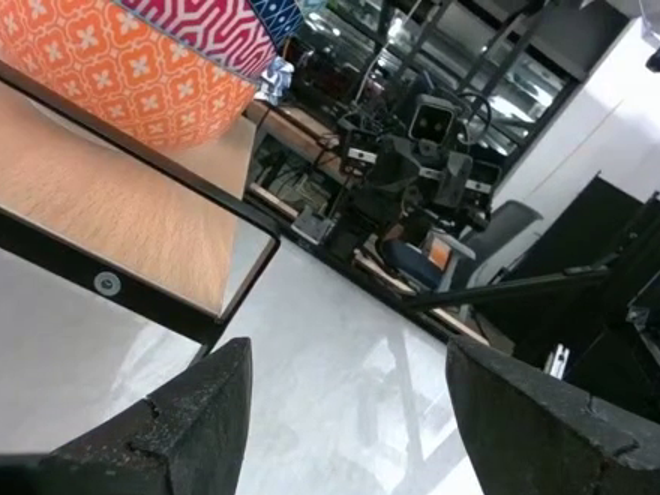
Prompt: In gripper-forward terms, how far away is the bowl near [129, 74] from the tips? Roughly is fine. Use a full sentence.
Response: In the pointing direction, the distance still to close between the jaws and the bowl near [129, 74] is 9 cm.

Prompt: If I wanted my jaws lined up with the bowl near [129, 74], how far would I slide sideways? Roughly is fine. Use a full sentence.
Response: I need to move sideways to line up with the bowl near [129, 74], and the move is 7 cm left.

